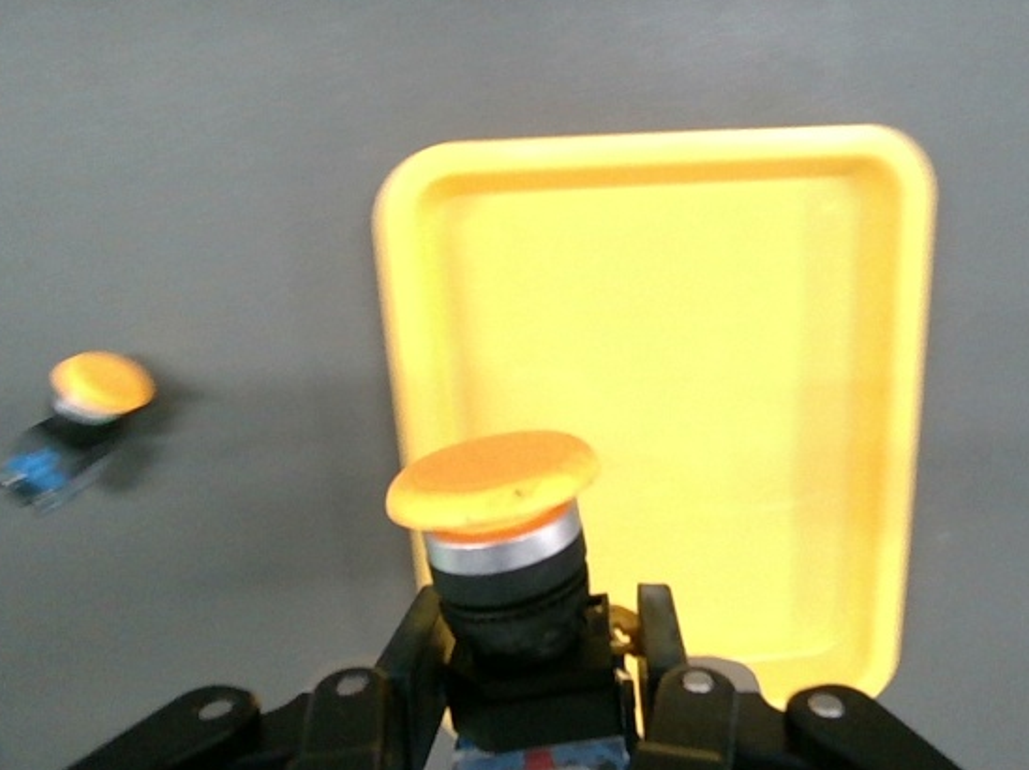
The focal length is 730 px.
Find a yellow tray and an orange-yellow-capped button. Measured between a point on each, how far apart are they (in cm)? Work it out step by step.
Yellow tray: at (698, 302), depth: about 38.4 cm
Orange-yellow-capped button: at (490, 484), depth: about 13.0 cm
Offset across the image: about 9.9 cm
Depth offset = 38.4 - 13.0 = 25.4 cm
Distance = sqrt(offset across the image^2 + depth offset^2) = sqrt(9.9^2 + 25.4^2) = 27.3 cm
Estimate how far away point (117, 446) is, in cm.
38.8
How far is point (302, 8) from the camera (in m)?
0.337
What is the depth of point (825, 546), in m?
0.429
